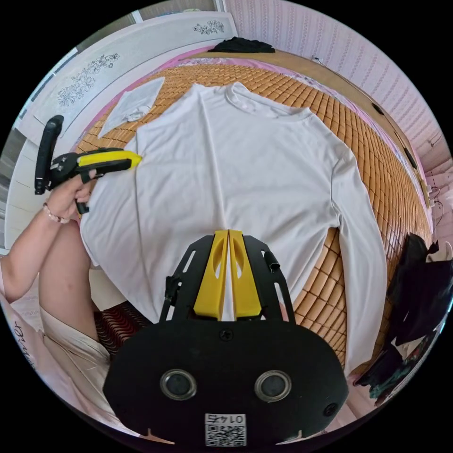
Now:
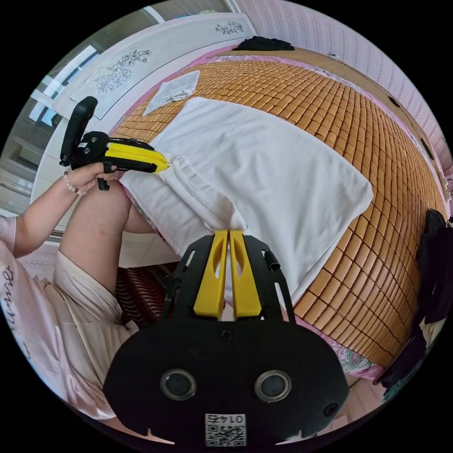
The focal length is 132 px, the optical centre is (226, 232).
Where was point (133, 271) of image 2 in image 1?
[107, 312]
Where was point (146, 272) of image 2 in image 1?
[120, 308]
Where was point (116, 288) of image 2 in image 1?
[97, 333]
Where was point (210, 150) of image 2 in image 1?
[156, 210]
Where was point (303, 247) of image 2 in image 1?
hidden
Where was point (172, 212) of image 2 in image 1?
[128, 282]
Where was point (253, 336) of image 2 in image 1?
on the gripper
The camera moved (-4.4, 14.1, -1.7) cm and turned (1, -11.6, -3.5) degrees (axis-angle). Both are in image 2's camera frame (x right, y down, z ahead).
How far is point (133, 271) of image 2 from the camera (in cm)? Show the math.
Same point in image 1: (107, 312)
Lens distortion: too large to triangulate
Depth ≈ 44.6 cm
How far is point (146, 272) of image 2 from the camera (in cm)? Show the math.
Same point in image 1: (120, 308)
Lens distortion: too large to triangulate
Depth ≈ 50.7 cm
